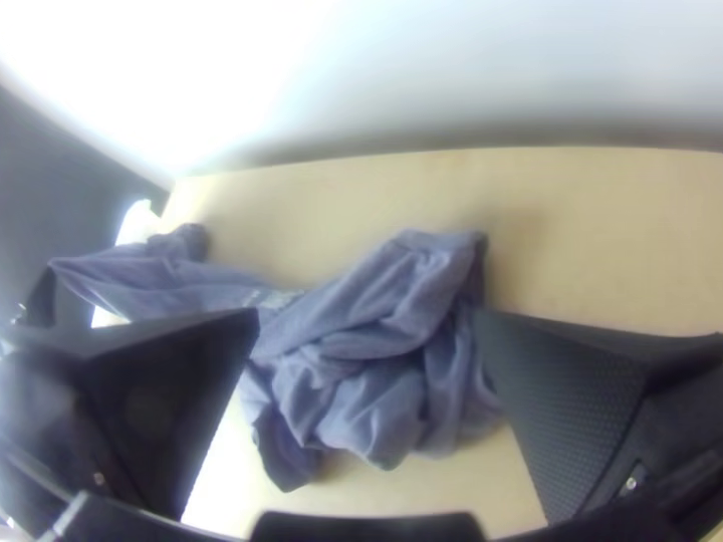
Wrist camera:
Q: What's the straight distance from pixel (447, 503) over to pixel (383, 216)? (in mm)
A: 241
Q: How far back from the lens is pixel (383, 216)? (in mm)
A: 303
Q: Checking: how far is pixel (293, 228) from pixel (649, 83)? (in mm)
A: 416
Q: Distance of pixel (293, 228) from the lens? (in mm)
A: 365
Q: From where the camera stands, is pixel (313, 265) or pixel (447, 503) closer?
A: pixel (447, 503)
